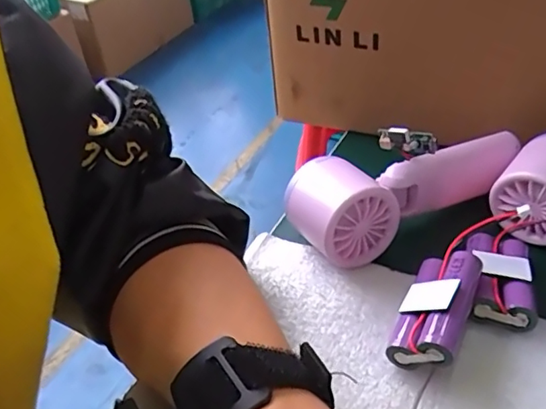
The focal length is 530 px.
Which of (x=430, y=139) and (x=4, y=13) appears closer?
(x=4, y=13)

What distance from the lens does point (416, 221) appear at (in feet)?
1.191

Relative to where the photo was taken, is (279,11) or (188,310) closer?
(188,310)

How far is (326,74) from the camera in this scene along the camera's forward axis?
0.432m

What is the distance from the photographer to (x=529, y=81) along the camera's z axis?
52.5 cm

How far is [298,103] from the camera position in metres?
0.468

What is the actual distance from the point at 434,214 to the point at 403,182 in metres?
0.041

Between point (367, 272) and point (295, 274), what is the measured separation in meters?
0.044

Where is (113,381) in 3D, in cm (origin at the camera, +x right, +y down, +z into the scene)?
(-33.4, 37.3, 112.1)

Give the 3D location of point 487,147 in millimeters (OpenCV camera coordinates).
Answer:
(147, -39, 366)

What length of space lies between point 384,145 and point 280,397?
0.199 m

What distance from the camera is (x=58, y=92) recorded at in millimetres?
243

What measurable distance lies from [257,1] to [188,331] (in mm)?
2399

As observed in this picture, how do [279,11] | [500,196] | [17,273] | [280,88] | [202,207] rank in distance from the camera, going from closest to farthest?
[17,273]
[202,207]
[500,196]
[279,11]
[280,88]

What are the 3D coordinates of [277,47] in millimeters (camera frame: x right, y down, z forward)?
(3, -132, 448)

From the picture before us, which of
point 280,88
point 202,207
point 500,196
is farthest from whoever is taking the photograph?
point 280,88

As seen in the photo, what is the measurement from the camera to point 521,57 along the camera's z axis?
493 millimetres

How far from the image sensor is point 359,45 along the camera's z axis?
1.337 feet

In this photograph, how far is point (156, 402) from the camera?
0.851ft

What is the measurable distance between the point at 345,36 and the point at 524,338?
0.247 m

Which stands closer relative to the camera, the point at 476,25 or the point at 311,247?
the point at 311,247

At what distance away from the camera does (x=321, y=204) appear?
0.329 metres

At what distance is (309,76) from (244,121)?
1.740 metres
